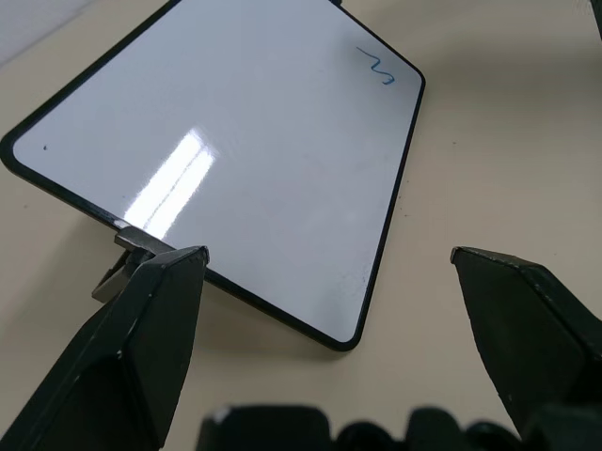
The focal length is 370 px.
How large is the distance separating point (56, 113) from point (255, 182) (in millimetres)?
100

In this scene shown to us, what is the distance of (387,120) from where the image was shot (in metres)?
0.300

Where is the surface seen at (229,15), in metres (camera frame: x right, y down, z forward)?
(-0.049, -0.147, 0.252)

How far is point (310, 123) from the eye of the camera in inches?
9.99

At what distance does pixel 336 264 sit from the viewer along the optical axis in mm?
219

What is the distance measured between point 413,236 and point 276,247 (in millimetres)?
103

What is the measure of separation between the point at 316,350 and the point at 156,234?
0.110 m

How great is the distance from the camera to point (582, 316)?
0.064 meters

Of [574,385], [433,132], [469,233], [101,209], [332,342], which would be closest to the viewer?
[574,385]

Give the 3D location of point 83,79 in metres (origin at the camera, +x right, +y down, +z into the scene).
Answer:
(-0.106, -0.073, 0.179)

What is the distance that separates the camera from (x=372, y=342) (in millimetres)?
211

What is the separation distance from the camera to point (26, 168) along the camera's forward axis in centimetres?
15.1

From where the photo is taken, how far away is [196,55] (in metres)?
0.222

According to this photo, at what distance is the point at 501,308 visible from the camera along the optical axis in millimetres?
79

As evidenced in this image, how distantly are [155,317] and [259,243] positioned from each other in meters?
0.130

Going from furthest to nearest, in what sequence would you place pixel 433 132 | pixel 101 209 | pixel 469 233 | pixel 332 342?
pixel 433 132 → pixel 469 233 → pixel 332 342 → pixel 101 209

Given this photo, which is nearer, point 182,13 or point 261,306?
point 261,306

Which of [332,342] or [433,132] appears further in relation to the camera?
[433,132]

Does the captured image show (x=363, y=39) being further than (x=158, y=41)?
Yes

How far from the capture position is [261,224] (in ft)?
0.666

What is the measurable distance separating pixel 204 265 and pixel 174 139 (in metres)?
0.111

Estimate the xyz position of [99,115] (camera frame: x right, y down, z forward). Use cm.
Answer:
(-9.7, -5.5, 17.6)

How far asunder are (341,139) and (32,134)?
0.593 ft
